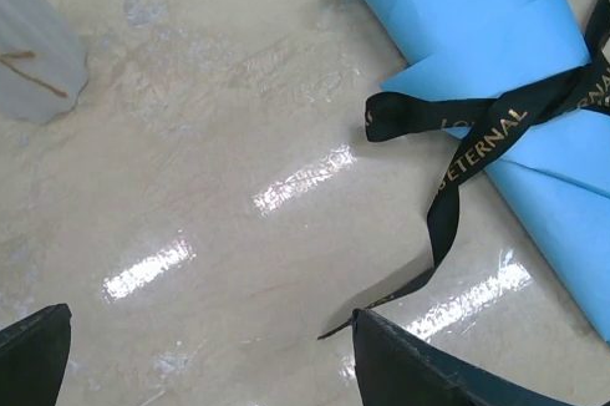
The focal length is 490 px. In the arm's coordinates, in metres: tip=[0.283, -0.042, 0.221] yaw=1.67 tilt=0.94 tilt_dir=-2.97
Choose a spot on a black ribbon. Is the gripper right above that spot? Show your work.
Black ribbon: at (594, 87)
Where the gripper would land: (248, 295)
Offset right in the image ≈ 0.212 m
Offset up in the image ≈ 0.127 m
Image right, in the arm's axes = (cos(yaw), sin(yaw)) = (cos(1.67), sin(1.67)) = (-0.099, 0.995)
Image up, in the arm's axes = (-sin(yaw), cos(yaw)) = (-0.995, -0.099)
Move = offset right × image right + offset up × image up = 0.212 × (-0.099, 0.995) + 0.127 × (-0.995, -0.099) = (-0.147, 0.198) m
New position = tip + move = (0.283, -0.042) + (-0.147, 0.198) = (0.136, 0.156) m
Distance to move = √((-0.147)² + 0.198²) = 0.247 m
Lined up (within 0.02 m)? 0.247 ≥ 0.02, so no
